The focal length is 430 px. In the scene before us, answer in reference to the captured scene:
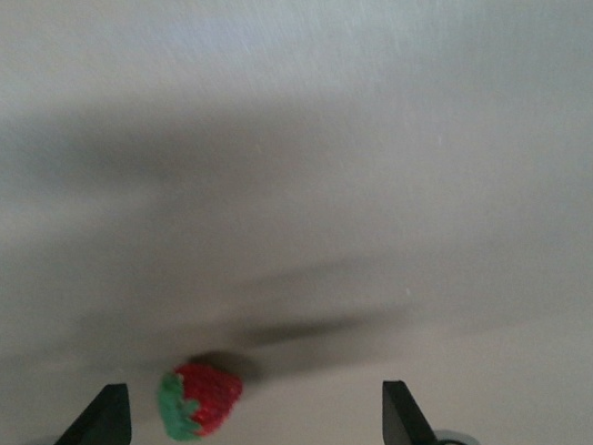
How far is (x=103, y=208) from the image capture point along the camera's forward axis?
0.166 metres

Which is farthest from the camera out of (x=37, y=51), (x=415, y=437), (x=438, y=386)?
(x=438, y=386)

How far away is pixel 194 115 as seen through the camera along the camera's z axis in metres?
0.158

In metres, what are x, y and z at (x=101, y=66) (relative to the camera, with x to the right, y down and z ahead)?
(-0.069, -0.055, 0.150)

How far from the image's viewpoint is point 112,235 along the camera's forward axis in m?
0.170

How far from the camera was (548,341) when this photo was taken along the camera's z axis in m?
0.205

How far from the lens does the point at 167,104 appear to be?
156mm

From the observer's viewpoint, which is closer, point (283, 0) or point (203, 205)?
point (283, 0)

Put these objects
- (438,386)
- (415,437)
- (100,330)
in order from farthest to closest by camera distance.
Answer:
(438,386) > (100,330) > (415,437)

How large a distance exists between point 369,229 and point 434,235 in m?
0.028

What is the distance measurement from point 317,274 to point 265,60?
0.287 ft

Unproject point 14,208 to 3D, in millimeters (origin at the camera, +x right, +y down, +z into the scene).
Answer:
(-109, -6, 163)

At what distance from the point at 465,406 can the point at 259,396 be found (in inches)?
4.07

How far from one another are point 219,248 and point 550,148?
0.139 meters

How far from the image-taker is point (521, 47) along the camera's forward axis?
0.525 ft

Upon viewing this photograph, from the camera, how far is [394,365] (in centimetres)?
20.2

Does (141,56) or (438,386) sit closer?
(141,56)

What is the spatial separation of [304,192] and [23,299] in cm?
12.6

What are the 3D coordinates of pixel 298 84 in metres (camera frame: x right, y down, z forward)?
(0.001, -0.050, 0.158)

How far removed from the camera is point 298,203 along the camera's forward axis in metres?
0.172

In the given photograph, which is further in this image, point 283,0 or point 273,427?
point 273,427

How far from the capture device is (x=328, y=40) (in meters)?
0.154

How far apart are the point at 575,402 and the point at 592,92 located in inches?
6.01
